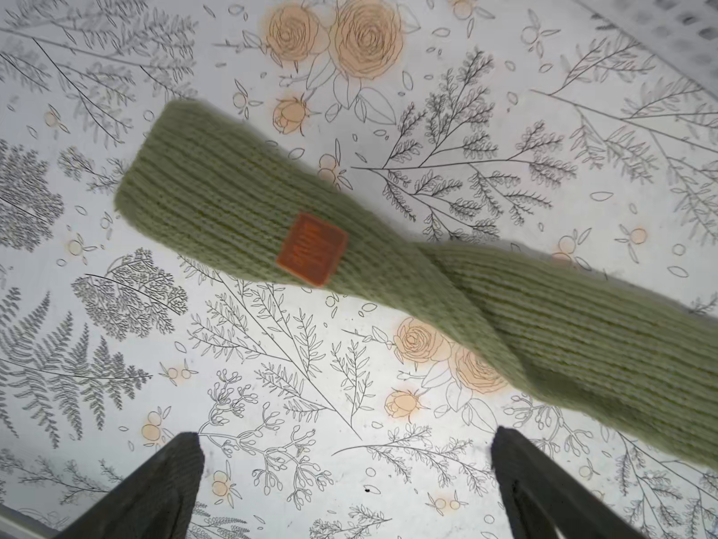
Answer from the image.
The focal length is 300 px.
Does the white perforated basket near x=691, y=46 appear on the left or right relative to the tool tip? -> right
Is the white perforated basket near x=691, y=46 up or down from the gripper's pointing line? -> up
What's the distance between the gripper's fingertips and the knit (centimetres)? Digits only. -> 15.1
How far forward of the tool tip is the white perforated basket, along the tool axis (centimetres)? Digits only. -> 12.2
